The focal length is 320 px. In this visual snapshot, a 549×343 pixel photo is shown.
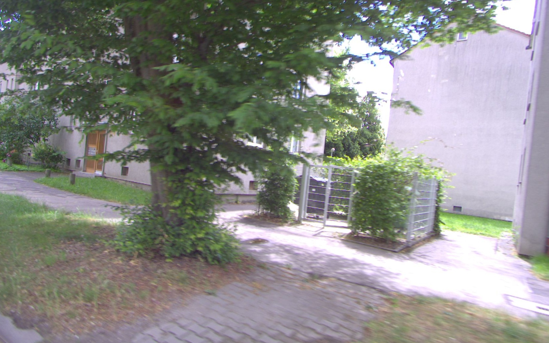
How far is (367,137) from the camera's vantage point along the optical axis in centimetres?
5981

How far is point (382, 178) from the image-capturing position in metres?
7.40

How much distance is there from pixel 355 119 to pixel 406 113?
74 cm

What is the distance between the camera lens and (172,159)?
12.8 feet

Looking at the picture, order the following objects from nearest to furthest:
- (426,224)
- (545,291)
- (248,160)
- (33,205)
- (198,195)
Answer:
(248,160), (198,195), (545,291), (33,205), (426,224)

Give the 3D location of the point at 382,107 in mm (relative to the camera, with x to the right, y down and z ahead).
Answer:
(1518, -872, 4528)

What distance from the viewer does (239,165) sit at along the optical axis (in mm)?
4621

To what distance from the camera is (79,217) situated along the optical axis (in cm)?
627

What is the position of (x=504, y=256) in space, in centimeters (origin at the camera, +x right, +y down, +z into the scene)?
(588, 208, 815)

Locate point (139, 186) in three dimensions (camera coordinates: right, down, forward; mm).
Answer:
(-5468, 595, 12760)

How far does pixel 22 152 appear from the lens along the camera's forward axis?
18282 mm

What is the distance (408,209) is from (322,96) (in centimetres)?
640

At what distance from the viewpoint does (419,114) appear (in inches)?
182

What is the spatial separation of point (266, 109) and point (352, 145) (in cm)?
5731

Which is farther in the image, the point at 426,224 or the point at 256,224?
the point at 426,224

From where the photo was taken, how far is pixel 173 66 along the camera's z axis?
2.57 meters

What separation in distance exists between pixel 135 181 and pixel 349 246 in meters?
9.47

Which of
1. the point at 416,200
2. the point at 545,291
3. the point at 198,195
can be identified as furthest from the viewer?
the point at 416,200

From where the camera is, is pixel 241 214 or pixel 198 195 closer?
pixel 198 195

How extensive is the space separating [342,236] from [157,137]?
5330 millimetres

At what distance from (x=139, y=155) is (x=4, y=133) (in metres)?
17.0

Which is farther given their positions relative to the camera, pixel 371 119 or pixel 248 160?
pixel 371 119

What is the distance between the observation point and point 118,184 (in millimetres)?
12729
